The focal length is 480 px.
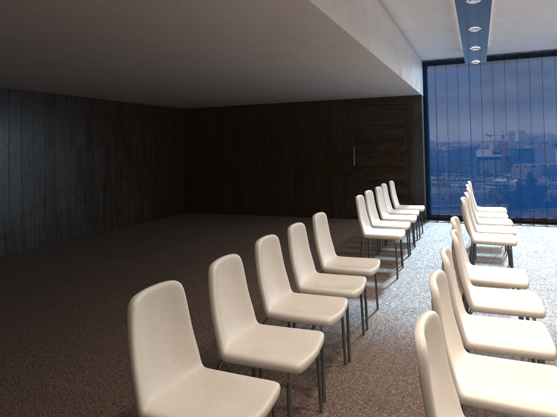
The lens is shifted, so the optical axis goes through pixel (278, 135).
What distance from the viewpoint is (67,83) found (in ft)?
21.9

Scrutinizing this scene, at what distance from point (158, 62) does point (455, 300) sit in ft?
12.8

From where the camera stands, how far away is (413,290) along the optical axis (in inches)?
193

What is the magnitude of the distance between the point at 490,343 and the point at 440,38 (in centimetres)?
582

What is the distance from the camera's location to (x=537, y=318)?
4.04 m

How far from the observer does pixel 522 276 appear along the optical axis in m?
3.71

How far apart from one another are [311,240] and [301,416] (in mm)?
4988

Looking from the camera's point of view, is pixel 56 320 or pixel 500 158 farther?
pixel 500 158

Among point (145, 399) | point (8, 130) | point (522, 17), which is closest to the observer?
point (145, 399)

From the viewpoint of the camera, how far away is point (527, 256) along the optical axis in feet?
20.6

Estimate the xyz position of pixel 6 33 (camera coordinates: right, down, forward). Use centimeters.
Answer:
(-218, -81, 382)

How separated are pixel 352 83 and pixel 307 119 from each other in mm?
2880

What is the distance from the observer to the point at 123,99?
8.91 metres

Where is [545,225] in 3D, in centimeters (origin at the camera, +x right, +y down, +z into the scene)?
(480, 162, 857)

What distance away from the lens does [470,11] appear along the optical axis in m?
5.12

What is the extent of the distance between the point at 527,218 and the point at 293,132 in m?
4.76

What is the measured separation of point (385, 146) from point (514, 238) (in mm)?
4449

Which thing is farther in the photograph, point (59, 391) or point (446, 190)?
point (446, 190)

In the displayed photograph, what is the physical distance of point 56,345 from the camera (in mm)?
3702

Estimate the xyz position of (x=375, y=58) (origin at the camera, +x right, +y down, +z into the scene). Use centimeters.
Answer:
(107, -85, 525)

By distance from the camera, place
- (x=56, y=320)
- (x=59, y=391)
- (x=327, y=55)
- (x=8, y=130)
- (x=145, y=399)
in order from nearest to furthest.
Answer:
(x=145, y=399), (x=59, y=391), (x=56, y=320), (x=327, y=55), (x=8, y=130)

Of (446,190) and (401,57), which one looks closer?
(401,57)

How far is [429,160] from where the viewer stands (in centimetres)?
936
